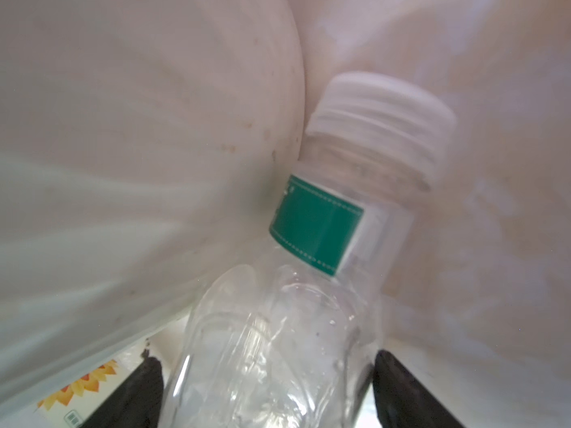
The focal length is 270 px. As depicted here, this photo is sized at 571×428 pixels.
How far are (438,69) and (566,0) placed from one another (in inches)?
1.45

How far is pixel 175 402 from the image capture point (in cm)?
8.9

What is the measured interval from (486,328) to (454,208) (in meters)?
0.040

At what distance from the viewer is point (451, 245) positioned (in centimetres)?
10.3

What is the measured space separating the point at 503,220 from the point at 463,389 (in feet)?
0.190

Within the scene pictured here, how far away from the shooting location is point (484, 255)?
0.100 meters

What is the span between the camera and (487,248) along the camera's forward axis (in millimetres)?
99

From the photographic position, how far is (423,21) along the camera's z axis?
0.107 metres

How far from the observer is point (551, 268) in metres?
0.093

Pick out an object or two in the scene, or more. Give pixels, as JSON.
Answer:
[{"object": "bin", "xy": [58, 192]}]

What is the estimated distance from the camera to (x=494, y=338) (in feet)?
0.322

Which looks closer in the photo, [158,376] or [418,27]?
[158,376]

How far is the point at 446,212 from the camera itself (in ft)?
0.342

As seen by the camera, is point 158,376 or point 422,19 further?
point 422,19

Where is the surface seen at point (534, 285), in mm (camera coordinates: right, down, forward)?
(81, 22, 94)

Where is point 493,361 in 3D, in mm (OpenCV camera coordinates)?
(71, 48, 98)

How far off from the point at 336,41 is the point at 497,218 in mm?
90
